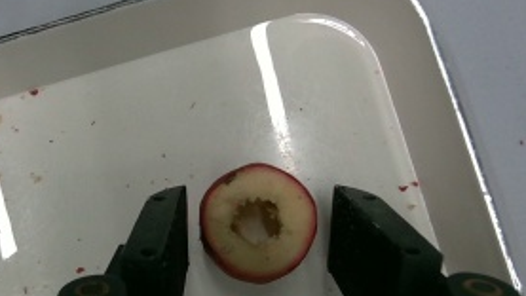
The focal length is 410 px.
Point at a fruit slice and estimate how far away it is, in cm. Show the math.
Pixel: (259, 205)
Endpoints: (215, 181), (297, 263)
Span in the image = √((297 − 215)² + (263 − 181)²) = 116 px
Physical span ≈ 2.8 cm
Distance from the camera = focal length × physical span / span in the image = 410 × 2.8 / 116 = 9.9 cm
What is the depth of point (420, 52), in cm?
10.5
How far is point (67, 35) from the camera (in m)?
0.113
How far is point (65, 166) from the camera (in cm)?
12.2
